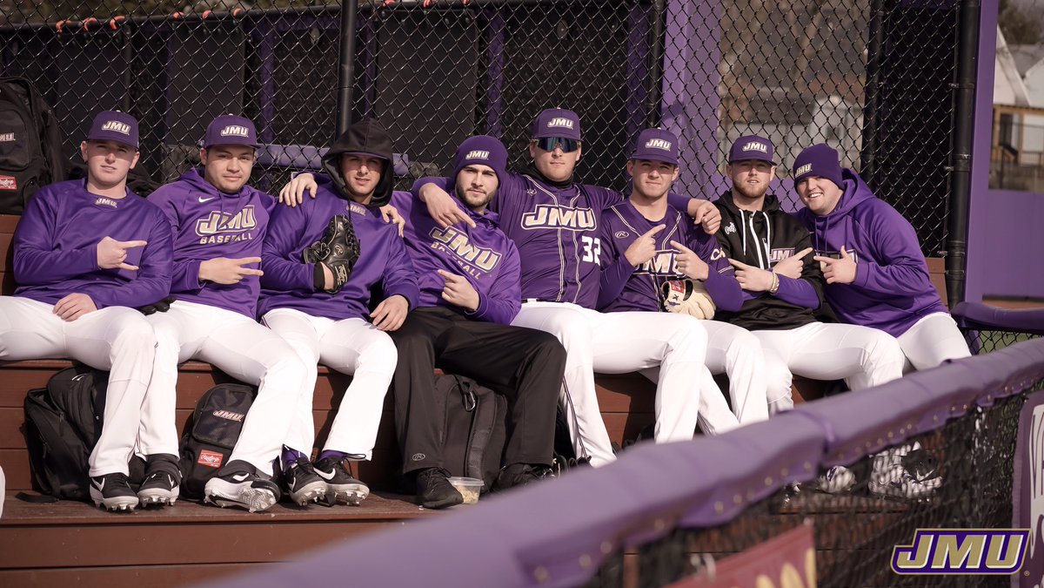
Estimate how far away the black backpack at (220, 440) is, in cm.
715.2
